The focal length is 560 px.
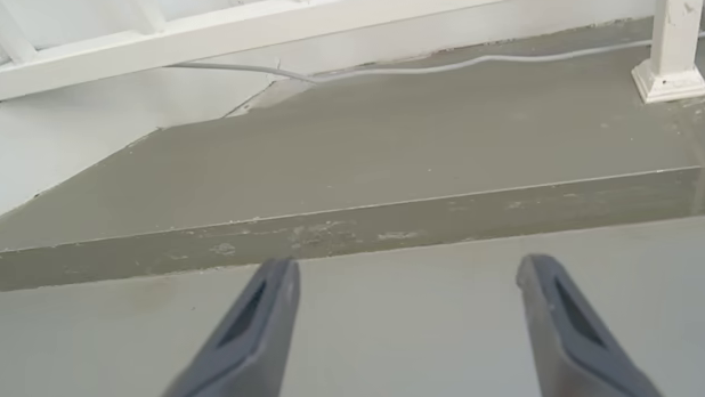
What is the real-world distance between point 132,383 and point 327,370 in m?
0.236

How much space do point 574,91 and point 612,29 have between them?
17.7 cm

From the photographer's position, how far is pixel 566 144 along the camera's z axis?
64.7 cm

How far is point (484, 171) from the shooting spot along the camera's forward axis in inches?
25.68

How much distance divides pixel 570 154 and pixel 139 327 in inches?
22.29

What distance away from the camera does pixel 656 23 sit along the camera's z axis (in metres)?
0.631

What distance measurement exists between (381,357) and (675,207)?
365 millimetres

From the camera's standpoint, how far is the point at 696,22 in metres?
0.608

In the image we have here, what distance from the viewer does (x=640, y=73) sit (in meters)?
0.693

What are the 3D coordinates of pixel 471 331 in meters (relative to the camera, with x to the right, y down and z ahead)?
(0.125, 0.139, 0.576)

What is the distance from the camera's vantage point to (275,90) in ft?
3.180

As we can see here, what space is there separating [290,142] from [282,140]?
0.013 metres

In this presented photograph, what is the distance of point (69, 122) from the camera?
86.9 cm

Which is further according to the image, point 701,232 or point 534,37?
point 534,37

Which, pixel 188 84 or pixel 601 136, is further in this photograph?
pixel 188 84

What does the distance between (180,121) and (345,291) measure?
0.469 m

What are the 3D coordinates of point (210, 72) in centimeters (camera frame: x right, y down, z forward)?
(-23.1, -20.6, 94.9)

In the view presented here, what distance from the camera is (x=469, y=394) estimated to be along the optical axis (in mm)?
525

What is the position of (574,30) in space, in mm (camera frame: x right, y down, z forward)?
(335, -255, 840)

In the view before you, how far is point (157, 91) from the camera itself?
0.927 meters
